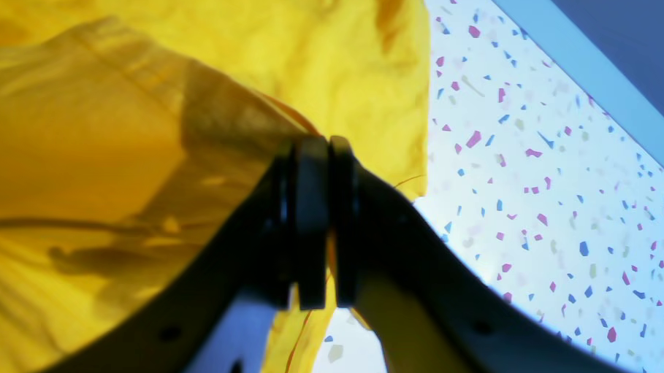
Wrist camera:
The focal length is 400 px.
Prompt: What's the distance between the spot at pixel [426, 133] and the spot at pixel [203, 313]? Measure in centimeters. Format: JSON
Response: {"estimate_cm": 28}

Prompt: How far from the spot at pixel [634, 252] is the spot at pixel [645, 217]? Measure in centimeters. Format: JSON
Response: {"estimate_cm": 4}

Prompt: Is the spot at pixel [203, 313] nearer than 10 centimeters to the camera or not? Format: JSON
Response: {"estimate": true}

